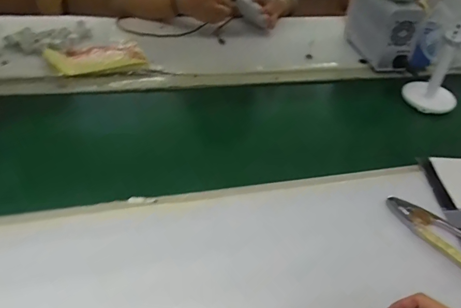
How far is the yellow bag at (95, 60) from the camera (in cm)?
83.0
